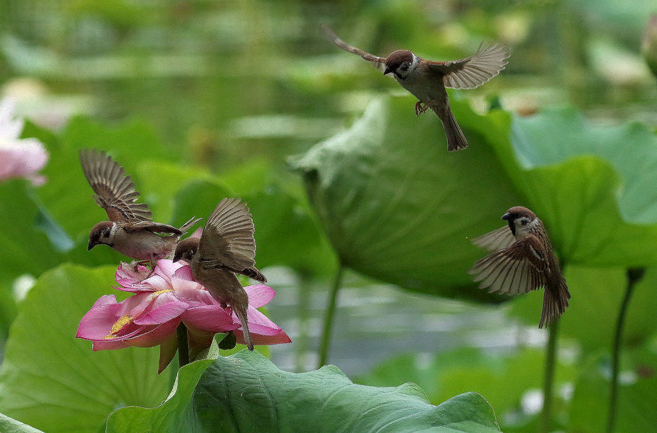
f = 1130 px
Tell me how far into the scene the pink lotus flower at [172, 310] sits, measured from the camera. In m, please. Format: JSON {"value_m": 1.112}
Estimate the actual length of the green lotus leaf at [299, 403]. In m, please. Format: JSON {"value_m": 0.412}
Please, the length of the pink lotus flower at [172, 310]? In m, please. Format: JSON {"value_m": 0.204}
